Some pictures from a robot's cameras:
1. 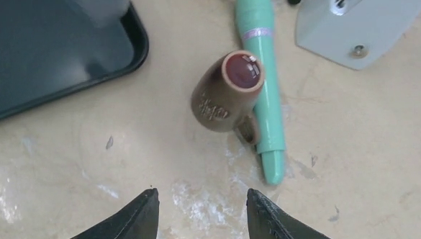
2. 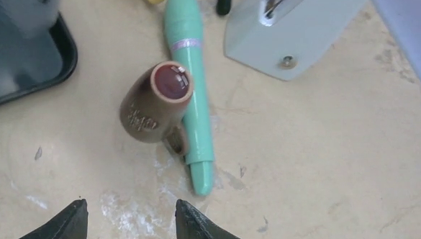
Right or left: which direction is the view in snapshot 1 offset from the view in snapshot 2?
left

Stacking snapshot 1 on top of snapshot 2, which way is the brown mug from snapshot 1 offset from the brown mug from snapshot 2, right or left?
right

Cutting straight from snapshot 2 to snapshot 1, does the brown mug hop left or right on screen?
right

